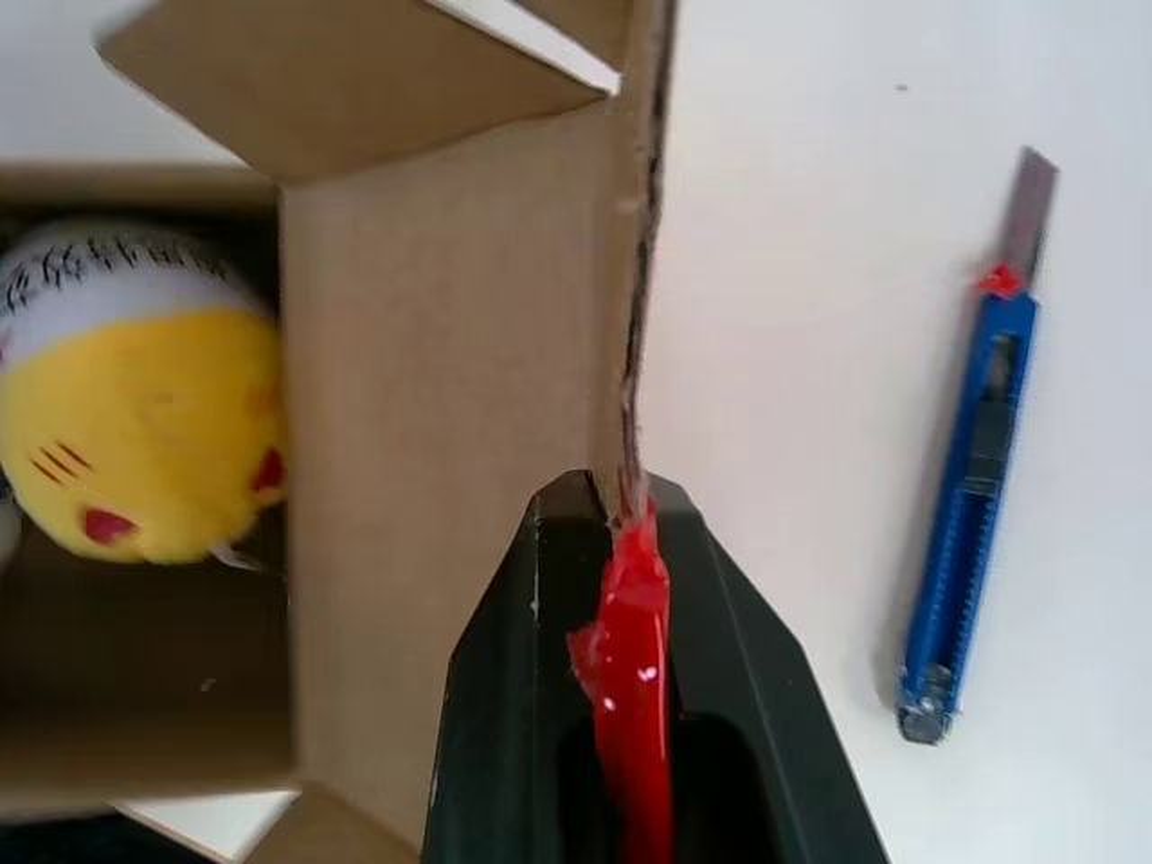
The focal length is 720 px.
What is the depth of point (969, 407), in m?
0.202
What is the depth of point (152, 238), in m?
0.162
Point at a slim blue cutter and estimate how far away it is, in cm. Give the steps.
Position in the image: (974, 474)
Edge pixels: (917, 741), (1038, 154)
Apparent span = sqrt((1038 - 917)**2 + (741 - 154)**2) = 599 px
Physical span ~ 17.1 cm
Distance from the camera = focal length * physical span / apparent span = 720 * 17.1 / 599 = 20.6 cm
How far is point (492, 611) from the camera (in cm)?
6.8
